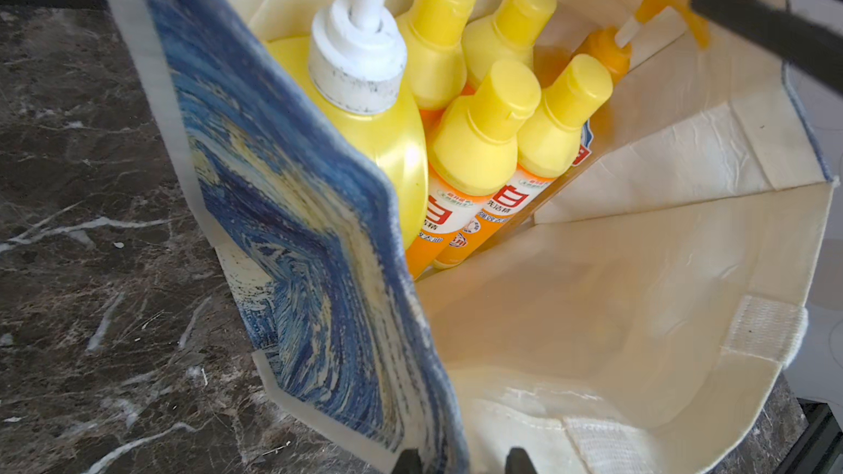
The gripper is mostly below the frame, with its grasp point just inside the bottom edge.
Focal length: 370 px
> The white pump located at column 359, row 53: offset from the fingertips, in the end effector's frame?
3.5cm to the left, then 9.1cm up, then 7.8cm forward.
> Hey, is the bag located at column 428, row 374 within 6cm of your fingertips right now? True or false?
True.
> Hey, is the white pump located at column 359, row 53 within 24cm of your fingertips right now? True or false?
True.
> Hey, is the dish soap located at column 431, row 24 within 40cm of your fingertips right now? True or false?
True.
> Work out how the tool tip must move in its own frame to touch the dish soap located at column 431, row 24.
1.4cm to the left, then 10.4cm up, then 14.2cm forward.
